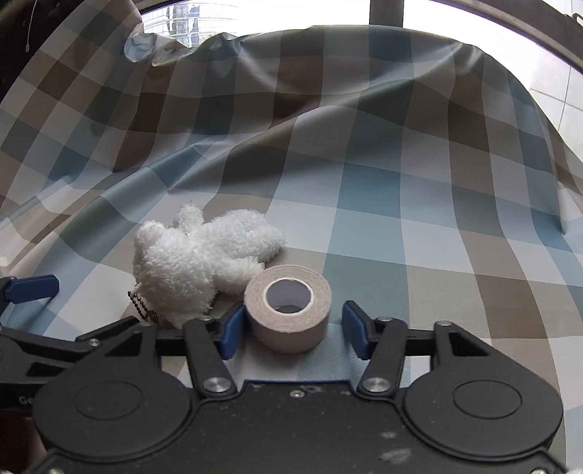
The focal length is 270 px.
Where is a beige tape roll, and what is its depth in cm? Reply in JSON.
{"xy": [288, 300], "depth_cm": 15.3}
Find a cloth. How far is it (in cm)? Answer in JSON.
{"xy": [411, 175], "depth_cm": 27.1}
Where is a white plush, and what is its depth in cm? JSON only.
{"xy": [185, 262], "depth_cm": 13.6}
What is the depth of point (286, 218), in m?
0.239
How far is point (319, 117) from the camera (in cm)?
27.1
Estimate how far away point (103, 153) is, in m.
0.344
